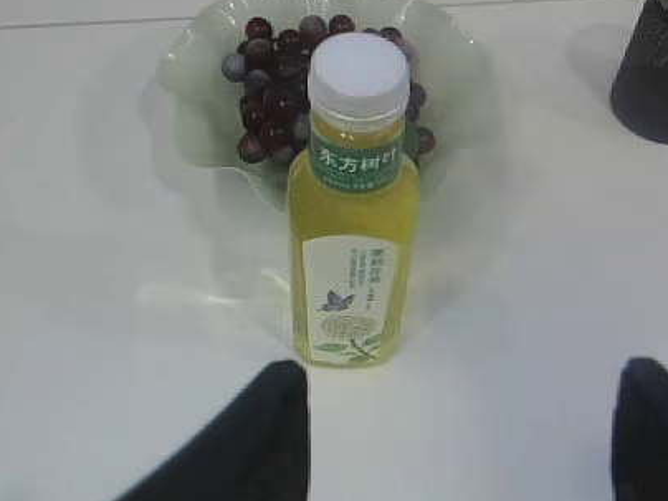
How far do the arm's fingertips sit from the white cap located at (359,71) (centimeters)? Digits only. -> 21.9
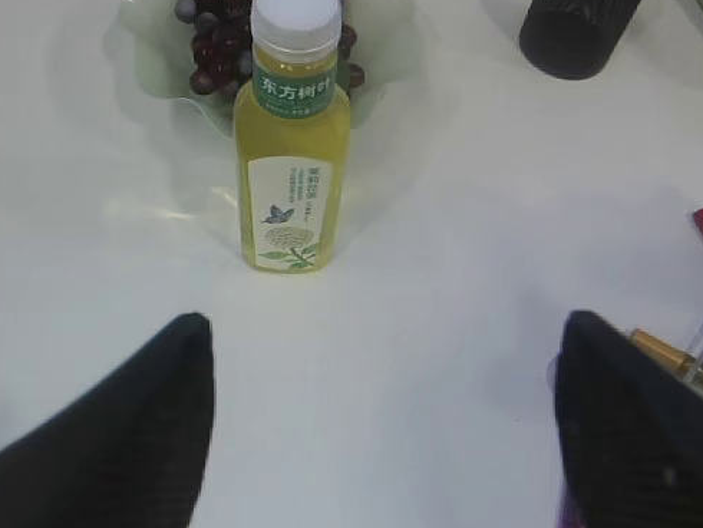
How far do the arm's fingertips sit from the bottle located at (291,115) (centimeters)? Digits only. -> 23.7
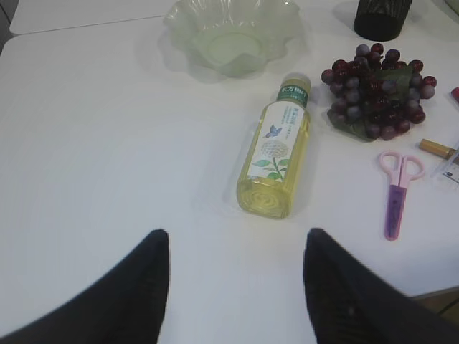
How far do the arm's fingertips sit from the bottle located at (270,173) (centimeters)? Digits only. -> 24.1
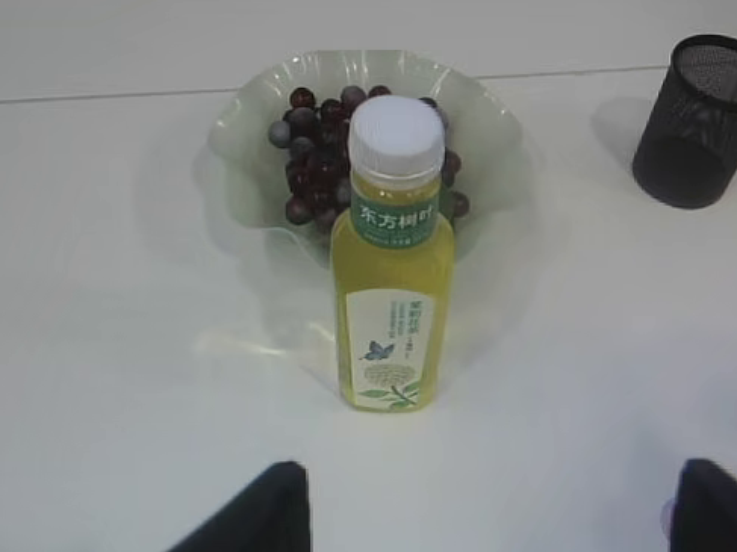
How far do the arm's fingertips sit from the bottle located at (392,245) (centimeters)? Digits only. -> 23.8
